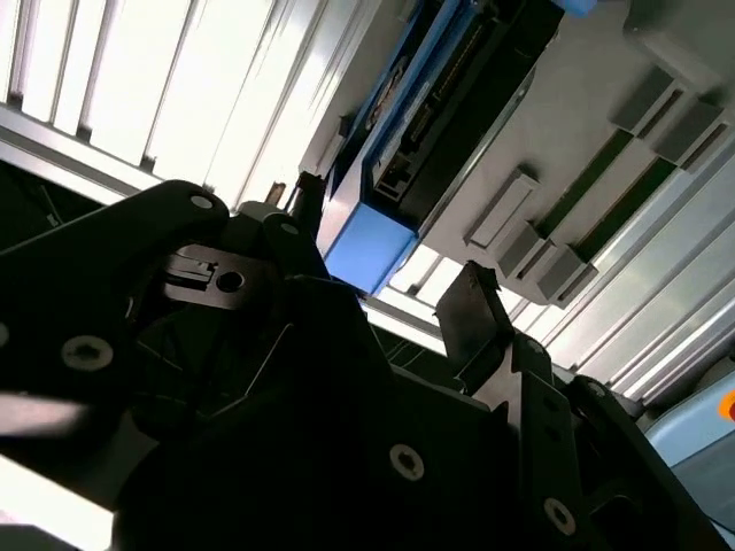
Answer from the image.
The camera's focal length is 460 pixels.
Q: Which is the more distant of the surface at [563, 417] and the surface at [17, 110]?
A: the surface at [17, 110]
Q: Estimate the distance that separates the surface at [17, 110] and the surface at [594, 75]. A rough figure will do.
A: approx. 339 mm
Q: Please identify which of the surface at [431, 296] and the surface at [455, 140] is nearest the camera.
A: the surface at [455, 140]
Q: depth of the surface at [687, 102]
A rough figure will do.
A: approx. 259 mm
